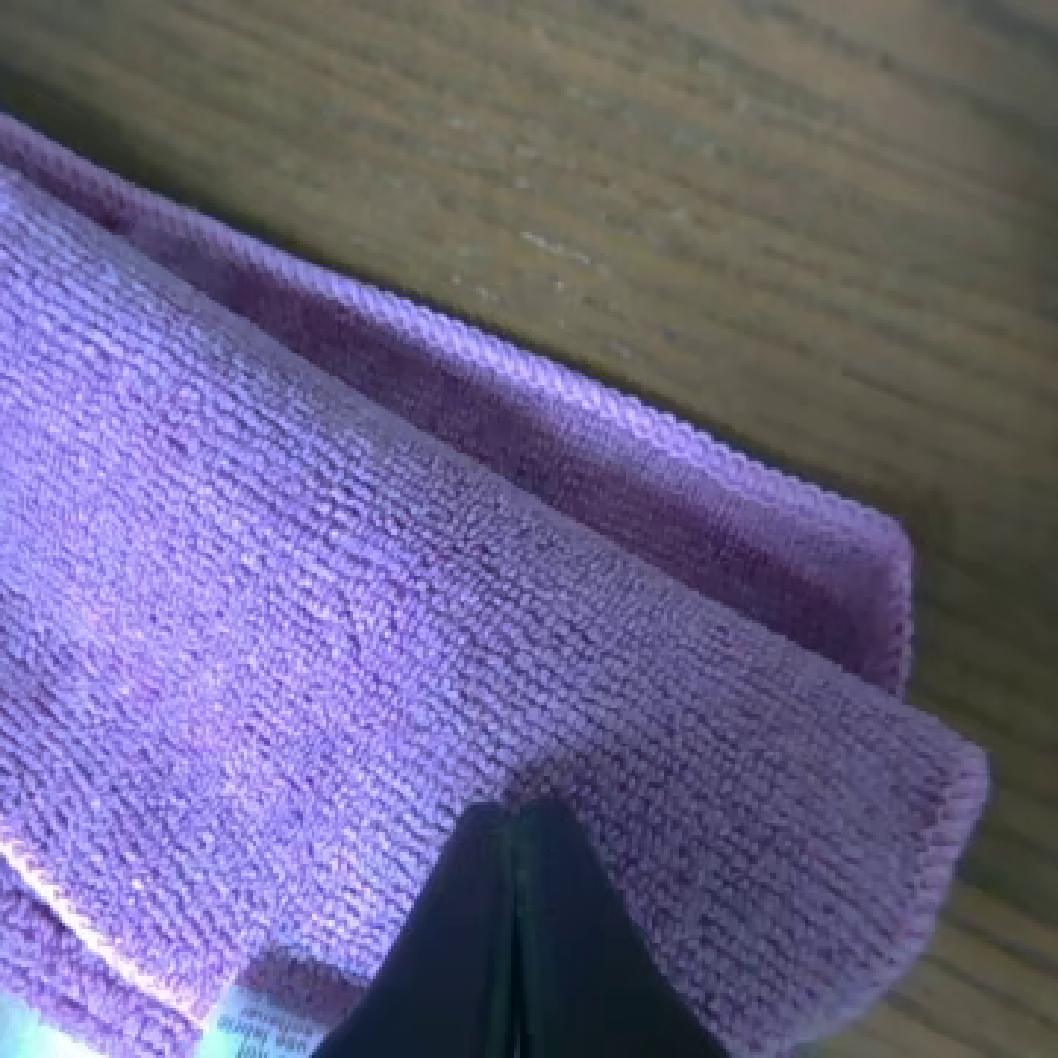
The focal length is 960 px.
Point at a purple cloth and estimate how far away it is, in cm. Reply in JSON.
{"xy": [130, 571], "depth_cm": 12.3}
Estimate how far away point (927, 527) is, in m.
0.141
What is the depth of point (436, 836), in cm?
10.4
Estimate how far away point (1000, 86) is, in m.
0.148
